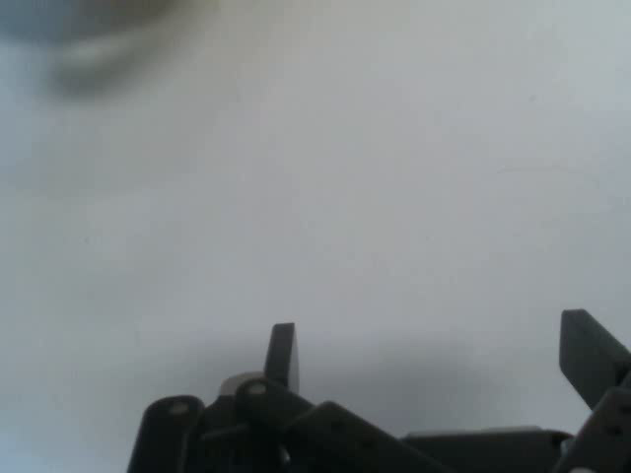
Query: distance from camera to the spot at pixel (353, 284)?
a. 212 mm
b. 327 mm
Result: b
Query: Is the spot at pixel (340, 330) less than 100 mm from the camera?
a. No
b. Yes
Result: a
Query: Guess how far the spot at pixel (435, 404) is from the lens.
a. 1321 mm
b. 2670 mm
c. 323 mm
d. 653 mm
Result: c
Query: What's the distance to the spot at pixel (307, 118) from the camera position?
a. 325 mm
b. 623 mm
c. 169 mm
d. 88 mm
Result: a
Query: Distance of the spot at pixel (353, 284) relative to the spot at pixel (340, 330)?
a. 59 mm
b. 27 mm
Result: b
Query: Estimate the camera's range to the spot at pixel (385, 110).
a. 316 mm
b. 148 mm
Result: a
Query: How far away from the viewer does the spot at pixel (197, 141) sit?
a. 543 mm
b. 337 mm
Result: b
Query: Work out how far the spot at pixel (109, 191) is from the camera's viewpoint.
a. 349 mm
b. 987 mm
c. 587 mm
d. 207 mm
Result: a
